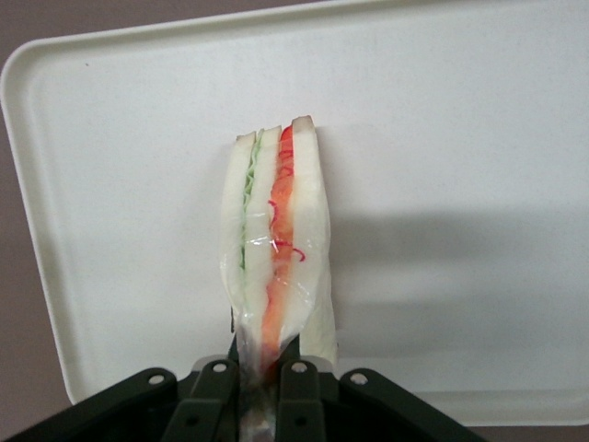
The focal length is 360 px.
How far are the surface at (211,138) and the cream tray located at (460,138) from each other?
152 millimeters

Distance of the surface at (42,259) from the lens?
248 millimeters

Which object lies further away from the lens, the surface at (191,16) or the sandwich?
the surface at (191,16)

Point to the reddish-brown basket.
no reddish-brown basket visible

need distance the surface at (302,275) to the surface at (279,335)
23 millimeters

